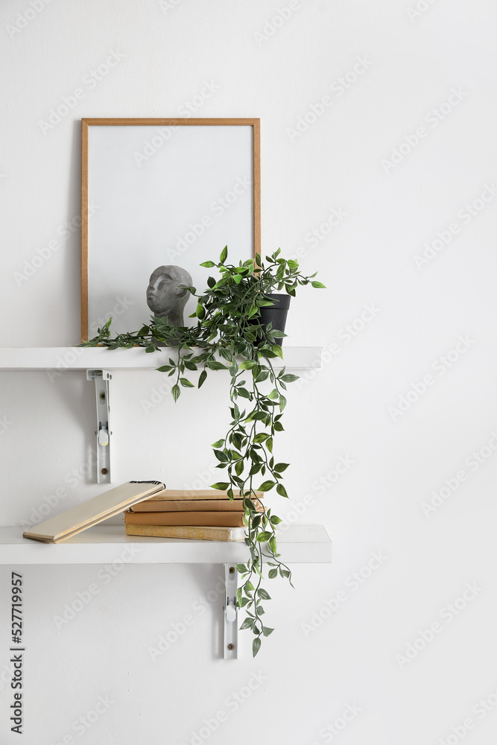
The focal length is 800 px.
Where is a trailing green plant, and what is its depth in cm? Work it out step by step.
Location: (249, 395)
Edges: (223, 249), (258, 649)
Size in pixels = √((258 − 223)² + (649 − 249)²) = 402 px
Real size ≈ 62.8 cm
Distance from the camera = focal length × real size ÷ size in pixels = 800 × 62.8 ÷ 402 = 125.0 cm
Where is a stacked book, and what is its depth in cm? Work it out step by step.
Location: (190, 515)
Edges: (124, 517), (261, 509)
Size in pixels = √((261 − 124)² + (517 − 509)²) = 137 px
Real size ≈ 22.1 cm
Distance from the camera = focal length × real size ÷ size in pixels = 800 × 22.1 ÷ 137 = 129.1 cm
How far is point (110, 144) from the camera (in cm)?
142.3
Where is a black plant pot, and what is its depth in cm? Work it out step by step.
Location: (276, 314)
Edges: (275, 342), (277, 293)
Size in pixels = √((277 − 275)² + (342 − 293)²) = 49 px
Real size ≈ 7.8 cm
Distance from the camera = focal length × real size ÷ size in pixels = 800 × 7.8 ÷ 49 = 127.3 cm
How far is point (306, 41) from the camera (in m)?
1.443
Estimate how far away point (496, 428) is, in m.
1.435
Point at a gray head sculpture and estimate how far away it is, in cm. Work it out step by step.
Location: (168, 293)
Edges: (168, 266), (169, 325)
Size in pixels = √((169 − 168)² + (325 − 266)²) = 59 px
Real size ≈ 9.5 cm
Distance from the camera = focal length × real size ÷ size in pixels = 800 × 9.5 ÷ 59 = 128.8 cm
